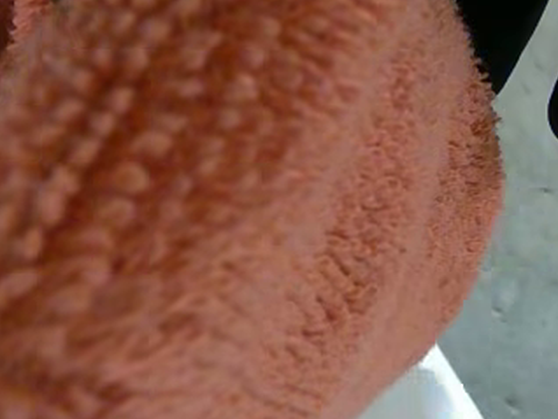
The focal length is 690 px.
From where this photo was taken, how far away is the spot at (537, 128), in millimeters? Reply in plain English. The estimated depth of the spot at (537, 128) from the camera is 482 millimeters.
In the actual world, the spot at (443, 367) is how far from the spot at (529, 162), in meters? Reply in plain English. The spot at (443, 367) and the spot at (529, 162) are 0.22 meters apart.
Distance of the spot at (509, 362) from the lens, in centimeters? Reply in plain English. The spot at (509, 362) appears at a camera distance of 53 centimeters.
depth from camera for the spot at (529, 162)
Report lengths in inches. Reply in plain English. The z-distance from the camera to the spot at (529, 162) is 19 inches.
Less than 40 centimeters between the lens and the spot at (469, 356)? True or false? false
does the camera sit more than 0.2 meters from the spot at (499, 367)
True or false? true
